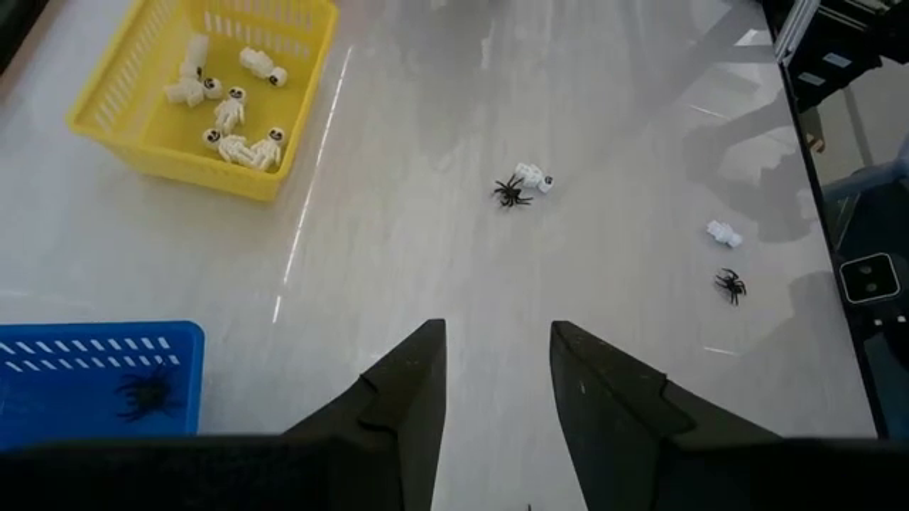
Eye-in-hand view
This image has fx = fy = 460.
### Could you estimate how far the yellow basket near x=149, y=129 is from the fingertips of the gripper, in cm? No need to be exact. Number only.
31

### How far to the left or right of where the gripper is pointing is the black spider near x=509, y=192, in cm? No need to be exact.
right 3

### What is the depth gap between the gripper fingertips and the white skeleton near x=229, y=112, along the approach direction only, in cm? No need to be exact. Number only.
24

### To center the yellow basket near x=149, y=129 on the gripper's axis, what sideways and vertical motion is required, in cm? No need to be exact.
left 21, then up 3

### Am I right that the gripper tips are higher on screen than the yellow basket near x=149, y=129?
no

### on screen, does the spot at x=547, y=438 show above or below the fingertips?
below

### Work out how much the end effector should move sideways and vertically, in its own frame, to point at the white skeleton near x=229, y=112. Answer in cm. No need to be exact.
left 17, then up 4

